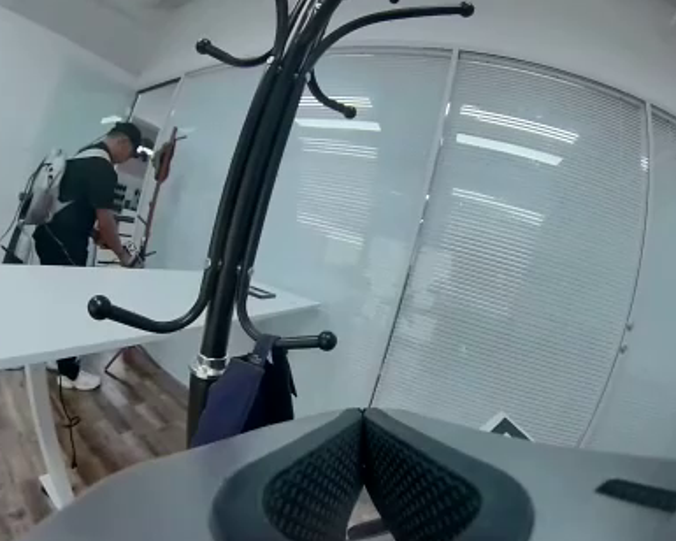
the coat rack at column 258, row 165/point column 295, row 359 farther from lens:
Point column 295, row 359.
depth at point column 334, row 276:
1.31 m.
